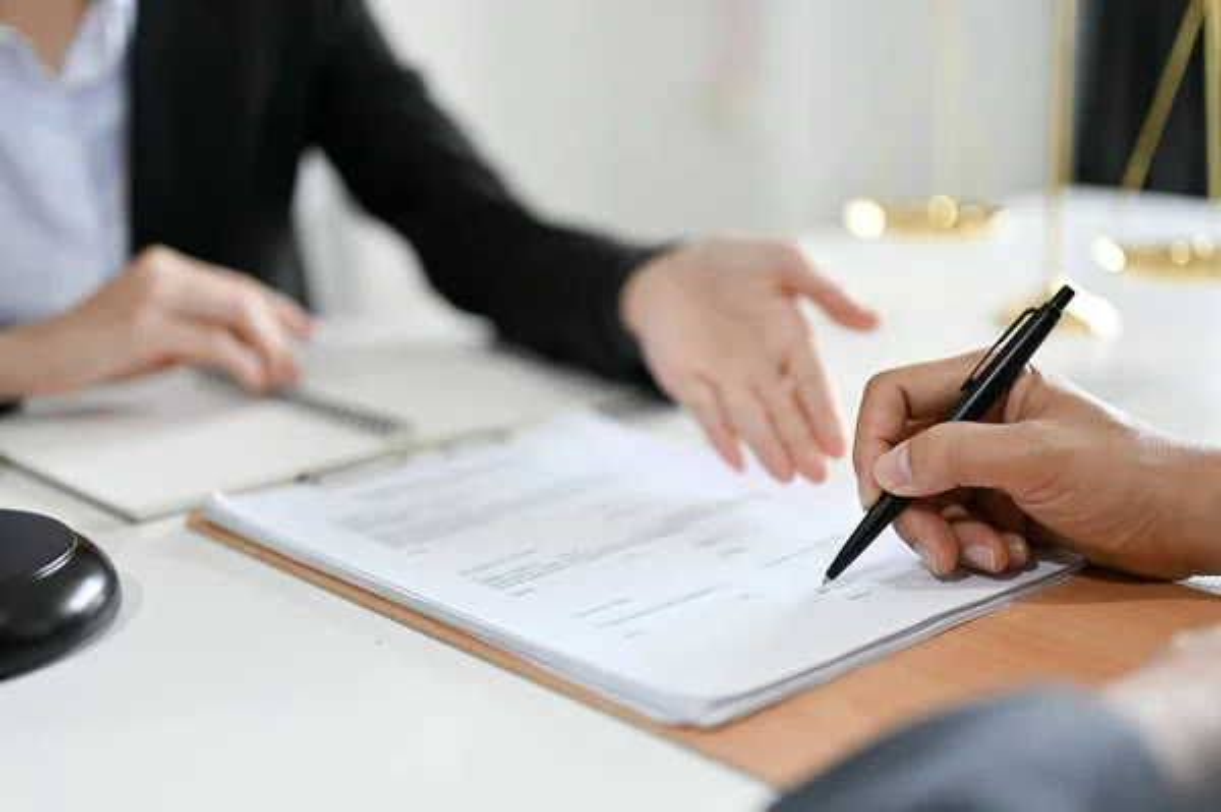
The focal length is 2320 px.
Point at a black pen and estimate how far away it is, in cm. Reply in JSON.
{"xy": [965, 410], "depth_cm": 80.6}
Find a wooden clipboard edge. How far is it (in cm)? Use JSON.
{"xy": [464, 642], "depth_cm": 76.5}
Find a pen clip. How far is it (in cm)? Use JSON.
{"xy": [998, 344], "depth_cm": 81.7}
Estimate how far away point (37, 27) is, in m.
1.213
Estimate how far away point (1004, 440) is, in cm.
78.0
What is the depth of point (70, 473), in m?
0.945
